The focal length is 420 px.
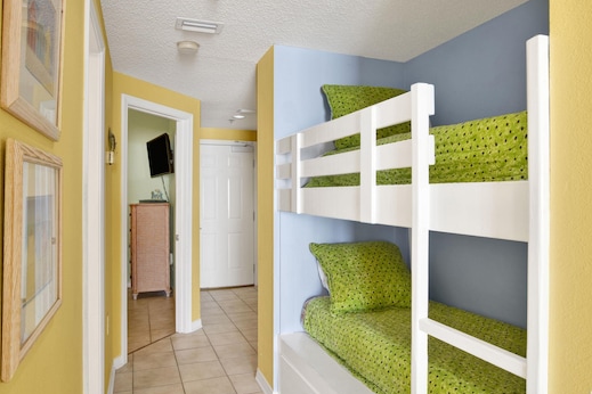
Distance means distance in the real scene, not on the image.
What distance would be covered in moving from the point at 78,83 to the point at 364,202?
114cm

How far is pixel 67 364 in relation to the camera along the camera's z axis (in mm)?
1311

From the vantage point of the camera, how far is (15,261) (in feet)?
2.31

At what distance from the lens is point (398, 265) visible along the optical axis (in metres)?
2.68

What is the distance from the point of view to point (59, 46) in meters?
1.12

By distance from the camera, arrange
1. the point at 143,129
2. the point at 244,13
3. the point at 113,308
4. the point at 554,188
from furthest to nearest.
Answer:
the point at 143,129, the point at 113,308, the point at 244,13, the point at 554,188

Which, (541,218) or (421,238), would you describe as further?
(421,238)

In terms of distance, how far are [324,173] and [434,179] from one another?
70cm

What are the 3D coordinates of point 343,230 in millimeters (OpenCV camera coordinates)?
(328, 229, 2892)

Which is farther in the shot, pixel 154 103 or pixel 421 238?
pixel 154 103

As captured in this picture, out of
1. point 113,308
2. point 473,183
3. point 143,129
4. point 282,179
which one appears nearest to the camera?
point 473,183

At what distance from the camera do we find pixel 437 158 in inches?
55.0

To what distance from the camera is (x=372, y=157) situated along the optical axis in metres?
1.65

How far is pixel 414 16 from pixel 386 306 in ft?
5.45

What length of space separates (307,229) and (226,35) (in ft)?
4.29

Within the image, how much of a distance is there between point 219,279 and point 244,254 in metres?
0.50

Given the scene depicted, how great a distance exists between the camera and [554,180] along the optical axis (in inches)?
37.0

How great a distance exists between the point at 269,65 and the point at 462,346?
2.19 meters

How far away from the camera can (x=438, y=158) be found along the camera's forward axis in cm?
139

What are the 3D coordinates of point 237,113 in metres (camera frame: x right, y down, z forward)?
(-0.66, -0.96, 4.87)

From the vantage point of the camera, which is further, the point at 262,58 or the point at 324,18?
the point at 262,58

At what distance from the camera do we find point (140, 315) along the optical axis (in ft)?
15.6

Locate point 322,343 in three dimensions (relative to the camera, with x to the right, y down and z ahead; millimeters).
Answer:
(153, 852, 2466)
